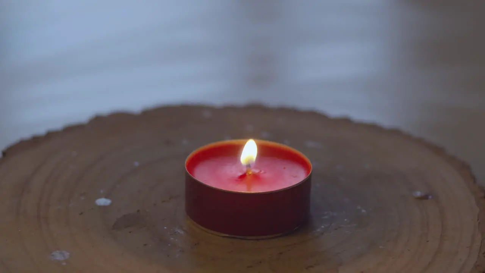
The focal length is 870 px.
Is the red tealight candle at <247, 188> more than 7 cm wide, edge to edge? Reply YES or NO.
NO
What gripper opening do I need for the red metal rim of candle at <246, 203> in centimetres?
3.7 cm
What is the longest measurement of the red wax at <234, 174> in centimetres?
4.0 cm
the depth at the red metal rim of candle at <246, 203> in centimetres?
25.5 cm
